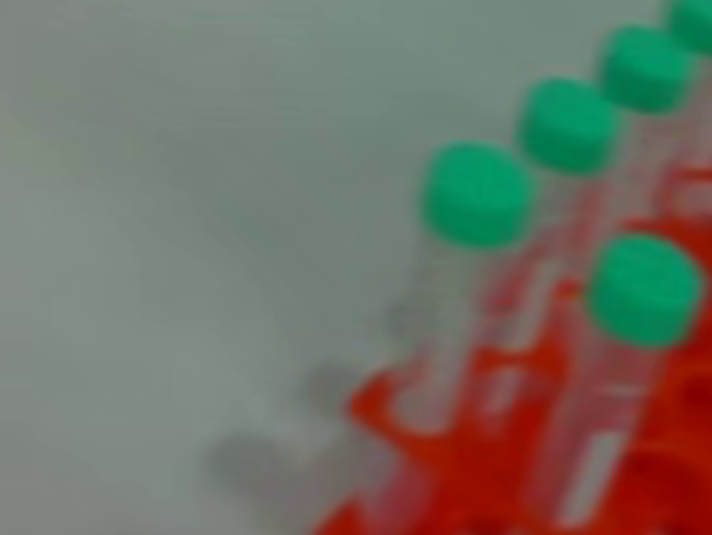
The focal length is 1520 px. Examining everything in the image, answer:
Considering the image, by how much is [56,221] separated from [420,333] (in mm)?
155

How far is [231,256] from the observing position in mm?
434

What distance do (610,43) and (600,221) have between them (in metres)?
0.047

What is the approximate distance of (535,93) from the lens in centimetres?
31.6

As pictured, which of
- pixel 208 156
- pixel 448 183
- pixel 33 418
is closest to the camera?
pixel 448 183

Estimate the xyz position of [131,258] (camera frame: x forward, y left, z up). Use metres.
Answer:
(0.424, 0.061, 0.002)

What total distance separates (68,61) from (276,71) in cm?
6.6

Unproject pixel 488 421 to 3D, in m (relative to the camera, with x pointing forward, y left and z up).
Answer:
(0.346, -0.030, -0.035)

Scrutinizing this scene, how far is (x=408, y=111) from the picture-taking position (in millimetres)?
507

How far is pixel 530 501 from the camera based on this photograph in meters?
0.316

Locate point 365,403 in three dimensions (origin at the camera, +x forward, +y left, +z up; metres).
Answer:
(0.329, -0.002, -0.029)

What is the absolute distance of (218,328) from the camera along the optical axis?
0.412 metres

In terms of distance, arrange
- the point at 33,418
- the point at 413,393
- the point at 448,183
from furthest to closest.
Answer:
the point at 33,418
the point at 413,393
the point at 448,183

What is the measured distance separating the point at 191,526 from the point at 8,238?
106 mm

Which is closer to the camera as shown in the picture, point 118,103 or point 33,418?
point 33,418

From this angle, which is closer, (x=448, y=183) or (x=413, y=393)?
(x=448, y=183)

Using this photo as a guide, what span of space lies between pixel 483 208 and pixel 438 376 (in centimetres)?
4.9

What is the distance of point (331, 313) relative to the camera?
425mm

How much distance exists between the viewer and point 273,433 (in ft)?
1.272

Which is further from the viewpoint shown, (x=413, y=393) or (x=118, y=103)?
(x=118, y=103)

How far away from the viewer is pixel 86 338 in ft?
1.310

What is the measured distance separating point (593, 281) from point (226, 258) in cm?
17.3

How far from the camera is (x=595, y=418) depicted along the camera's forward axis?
29.4 centimetres
